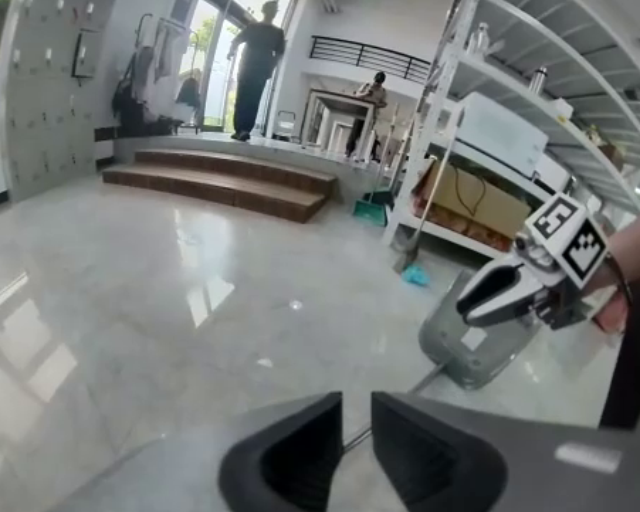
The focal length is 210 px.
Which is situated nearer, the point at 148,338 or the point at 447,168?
the point at 148,338

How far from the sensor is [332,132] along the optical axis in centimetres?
468.1

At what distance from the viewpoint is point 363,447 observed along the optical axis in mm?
259

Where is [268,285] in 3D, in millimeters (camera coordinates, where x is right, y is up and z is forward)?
(-148, -83, 606)

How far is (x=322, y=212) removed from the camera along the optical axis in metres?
1.349

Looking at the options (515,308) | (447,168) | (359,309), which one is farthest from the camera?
(447,168)

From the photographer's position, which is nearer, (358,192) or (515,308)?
(515,308)

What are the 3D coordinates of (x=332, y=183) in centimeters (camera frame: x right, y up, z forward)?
(8.1, 49.6, 145.0)

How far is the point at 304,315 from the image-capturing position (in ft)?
1.721

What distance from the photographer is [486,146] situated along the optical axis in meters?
0.764

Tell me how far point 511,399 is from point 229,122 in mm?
5599

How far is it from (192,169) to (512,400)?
6.568 ft

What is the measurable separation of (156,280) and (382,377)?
2.084ft

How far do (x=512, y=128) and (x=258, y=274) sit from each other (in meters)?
1.225

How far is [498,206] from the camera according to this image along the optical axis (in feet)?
2.715

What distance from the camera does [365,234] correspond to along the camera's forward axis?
3.792ft

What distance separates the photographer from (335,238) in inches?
39.91

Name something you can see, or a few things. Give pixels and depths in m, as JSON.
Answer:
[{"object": "pan", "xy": [473, 345], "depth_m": 0.410}, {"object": "handle", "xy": [436, 372], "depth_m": 0.393}]
